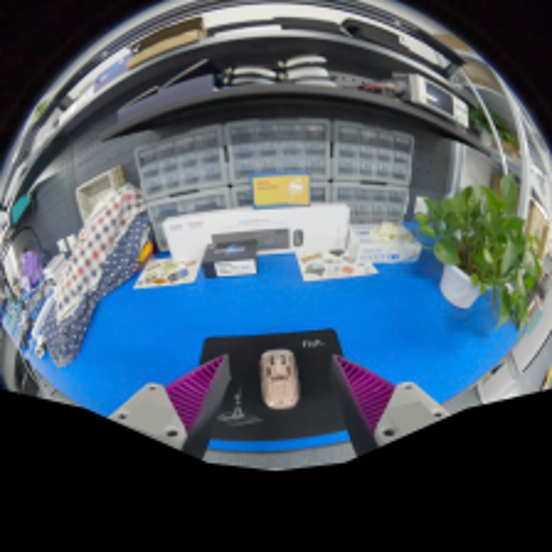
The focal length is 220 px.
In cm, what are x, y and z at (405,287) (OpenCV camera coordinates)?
(33.9, 3.1, 49.5)

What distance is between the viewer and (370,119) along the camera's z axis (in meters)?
0.575

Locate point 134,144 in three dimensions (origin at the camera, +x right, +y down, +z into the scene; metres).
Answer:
(-0.554, -0.511, 0.573)

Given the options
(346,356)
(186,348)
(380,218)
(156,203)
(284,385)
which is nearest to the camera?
(284,385)

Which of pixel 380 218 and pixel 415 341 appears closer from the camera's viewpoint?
pixel 415 341

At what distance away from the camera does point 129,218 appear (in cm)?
59.3

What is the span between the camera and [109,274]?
20.48 inches

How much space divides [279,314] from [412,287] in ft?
1.191

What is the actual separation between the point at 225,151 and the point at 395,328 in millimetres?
610

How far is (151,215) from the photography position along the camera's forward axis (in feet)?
1.981

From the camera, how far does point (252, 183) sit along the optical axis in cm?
51.3

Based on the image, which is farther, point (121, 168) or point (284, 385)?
point (121, 168)

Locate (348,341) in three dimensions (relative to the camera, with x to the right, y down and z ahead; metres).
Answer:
(0.139, 0.127, 0.386)

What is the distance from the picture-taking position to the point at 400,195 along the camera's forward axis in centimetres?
60.7

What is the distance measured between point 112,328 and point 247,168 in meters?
0.571

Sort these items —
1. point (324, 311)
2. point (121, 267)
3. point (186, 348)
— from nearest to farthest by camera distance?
1. point (186, 348)
2. point (324, 311)
3. point (121, 267)

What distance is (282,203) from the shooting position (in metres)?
0.548

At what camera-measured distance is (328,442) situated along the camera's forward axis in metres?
0.239

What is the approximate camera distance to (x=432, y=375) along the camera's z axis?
29.0cm

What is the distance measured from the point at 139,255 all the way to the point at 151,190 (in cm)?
21.4

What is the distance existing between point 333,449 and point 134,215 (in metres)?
1.308

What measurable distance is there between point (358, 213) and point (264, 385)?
1.905 feet
